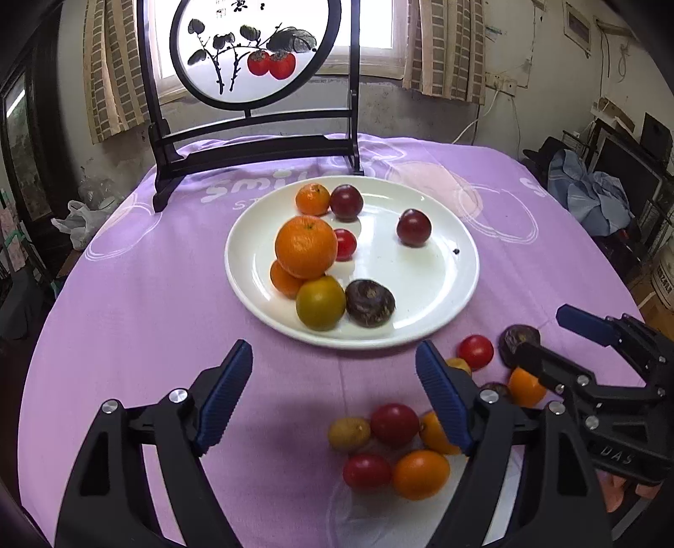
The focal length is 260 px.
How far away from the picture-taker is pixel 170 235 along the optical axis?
0.299 m

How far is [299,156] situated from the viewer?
40.0 centimetres

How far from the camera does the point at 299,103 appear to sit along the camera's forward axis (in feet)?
2.727

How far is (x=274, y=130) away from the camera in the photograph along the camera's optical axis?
909 millimetres

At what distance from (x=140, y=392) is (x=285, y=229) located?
18.8 cm

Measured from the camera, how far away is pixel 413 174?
39.2 centimetres

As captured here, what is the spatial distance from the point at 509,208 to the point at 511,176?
0.494 feet

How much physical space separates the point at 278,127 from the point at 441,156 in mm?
724

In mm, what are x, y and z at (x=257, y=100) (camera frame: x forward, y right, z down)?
(316, -116, -271)

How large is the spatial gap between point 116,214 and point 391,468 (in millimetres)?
531

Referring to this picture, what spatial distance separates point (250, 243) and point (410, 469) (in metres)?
0.251

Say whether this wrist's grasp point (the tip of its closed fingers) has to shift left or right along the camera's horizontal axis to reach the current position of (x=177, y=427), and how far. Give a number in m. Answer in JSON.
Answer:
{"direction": "left", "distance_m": 0.045}

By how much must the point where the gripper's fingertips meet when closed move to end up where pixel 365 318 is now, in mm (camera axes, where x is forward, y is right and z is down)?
(61, 24, -4)

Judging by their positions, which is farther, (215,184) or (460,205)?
(215,184)

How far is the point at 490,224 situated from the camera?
31.1cm

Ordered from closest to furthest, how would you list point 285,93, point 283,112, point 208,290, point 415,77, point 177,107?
1. point 208,290
2. point 285,93
3. point 283,112
4. point 415,77
5. point 177,107

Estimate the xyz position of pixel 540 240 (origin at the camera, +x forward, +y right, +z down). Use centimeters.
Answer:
(29.1, 30.8, -5.5)

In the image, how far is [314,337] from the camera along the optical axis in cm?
16.9

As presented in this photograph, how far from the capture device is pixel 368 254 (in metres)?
0.271

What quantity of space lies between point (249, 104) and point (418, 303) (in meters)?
0.373

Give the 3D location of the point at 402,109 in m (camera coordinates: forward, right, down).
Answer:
(0.865, 0.279, -0.679)

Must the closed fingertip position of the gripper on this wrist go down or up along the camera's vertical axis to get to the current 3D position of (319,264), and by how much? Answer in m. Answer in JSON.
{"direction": "up", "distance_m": 0.043}

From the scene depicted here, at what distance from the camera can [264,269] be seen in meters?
0.252

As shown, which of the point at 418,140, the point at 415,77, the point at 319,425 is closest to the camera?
the point at 319,425

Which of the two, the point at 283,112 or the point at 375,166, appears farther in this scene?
the point at 375,166

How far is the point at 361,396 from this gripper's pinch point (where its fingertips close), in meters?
0.072

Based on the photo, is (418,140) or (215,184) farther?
(418,140)
